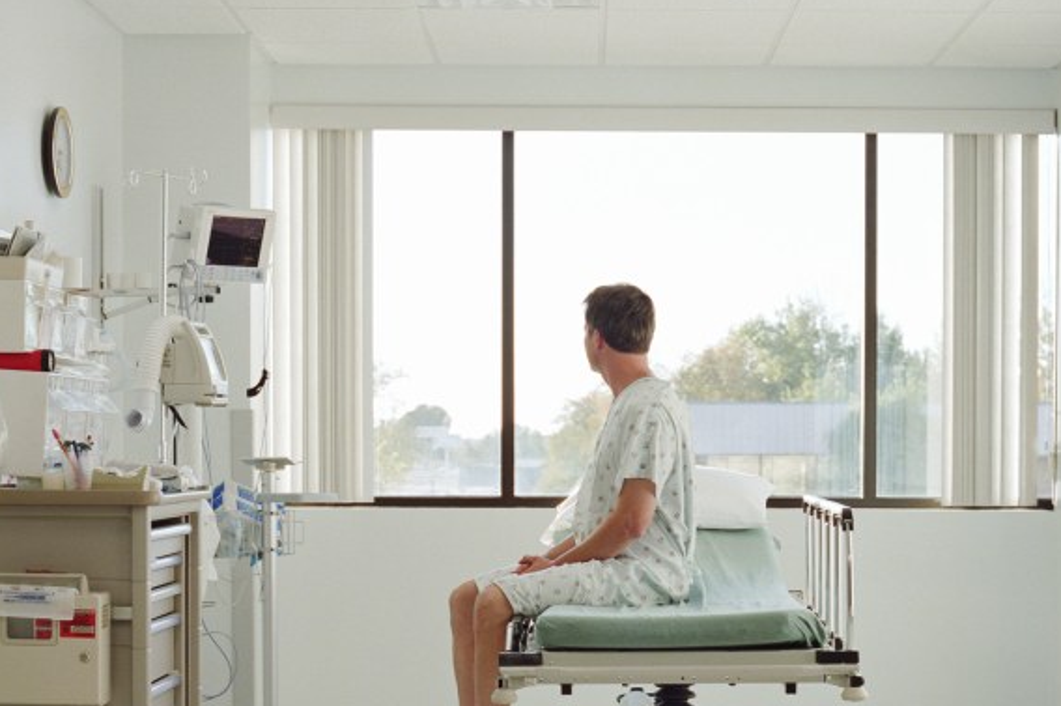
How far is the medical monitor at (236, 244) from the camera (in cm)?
527.0
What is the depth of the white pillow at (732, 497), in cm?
552.3
